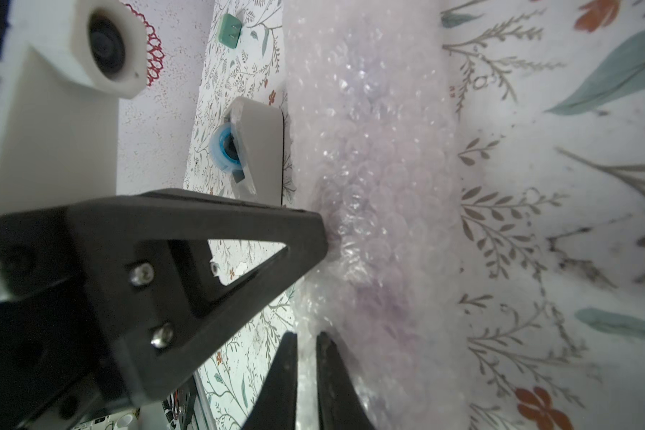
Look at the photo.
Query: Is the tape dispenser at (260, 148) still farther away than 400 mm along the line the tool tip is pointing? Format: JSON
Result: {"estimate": false}
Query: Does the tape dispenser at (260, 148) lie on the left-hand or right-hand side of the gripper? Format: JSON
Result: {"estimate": "left"}
